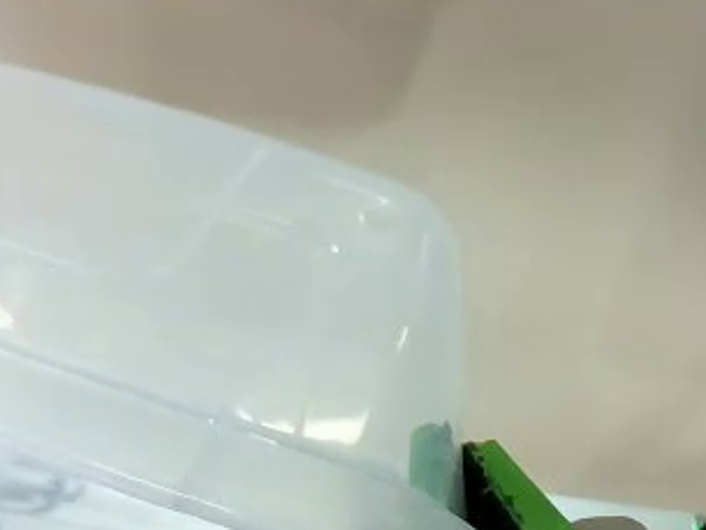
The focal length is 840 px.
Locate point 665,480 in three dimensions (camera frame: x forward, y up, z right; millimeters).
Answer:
(454, -126, 180)

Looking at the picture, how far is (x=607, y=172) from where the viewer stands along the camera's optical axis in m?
0.324

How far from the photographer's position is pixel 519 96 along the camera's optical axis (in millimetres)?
306

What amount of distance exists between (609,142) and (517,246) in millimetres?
62

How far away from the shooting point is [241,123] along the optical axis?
322 millimetres

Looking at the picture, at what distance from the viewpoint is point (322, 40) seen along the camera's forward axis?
297 mm

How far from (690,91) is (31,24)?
253mm

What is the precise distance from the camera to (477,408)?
0.422 meters

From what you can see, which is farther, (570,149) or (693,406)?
(693,406)

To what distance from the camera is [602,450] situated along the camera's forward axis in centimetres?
43.7

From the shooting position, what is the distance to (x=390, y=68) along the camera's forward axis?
0.993 feet

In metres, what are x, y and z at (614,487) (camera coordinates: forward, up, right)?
(0.459, -0.129, 0.150)

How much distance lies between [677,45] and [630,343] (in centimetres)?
15.6

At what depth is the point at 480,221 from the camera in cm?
34.5

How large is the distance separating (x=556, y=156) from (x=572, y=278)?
0.066 meters

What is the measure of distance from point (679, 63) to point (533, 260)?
108 millimetres

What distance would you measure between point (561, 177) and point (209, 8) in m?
0.151

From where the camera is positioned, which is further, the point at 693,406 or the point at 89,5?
the point at 693,406

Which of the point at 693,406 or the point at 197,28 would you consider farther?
the point at 693,406

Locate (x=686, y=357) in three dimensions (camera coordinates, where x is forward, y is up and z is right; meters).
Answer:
(0.388, -0.045, 0.163)

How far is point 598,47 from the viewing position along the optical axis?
29.0 cm
